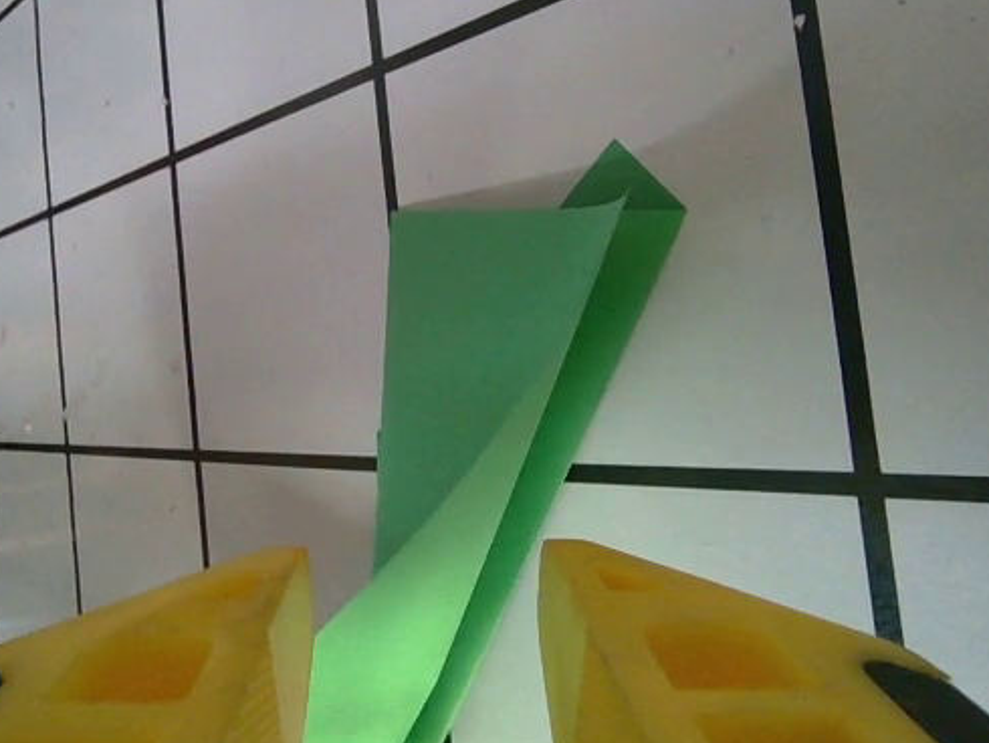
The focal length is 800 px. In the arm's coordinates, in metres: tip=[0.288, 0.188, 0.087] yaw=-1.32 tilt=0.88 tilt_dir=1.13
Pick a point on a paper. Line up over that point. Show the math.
Paper: pixel (509, 384)
Where the gripper would land: (702, 484)
Offset right in the image ≈ -0.043 m
Offset up in the image ≈ 0.017 m
Image right, in the arm's axes = (cos(yaw), sin(yaw)) = (cos(-1.32), sin(-1.32)) = (0.248, -0.969)
Image up, in the arm's axes = (-sin(yaw), cos(yaw)) = (0.969, 0.248)
Move = offset right × image right + offset up × image up = -0.043 × (0.248, -0.969) + 0.017 × (0.969, 0.248) = (0.006, 0.046) m
Goal = tip + move = (0.288, 0.188) + (0.006, 0.046) = (0.294, 0.234) m
Length of the move = √(0.006² + 0.046²) = 0.046 m
Already lined up (within 0.02 m)? 0.046 ≥ 0.02, so no
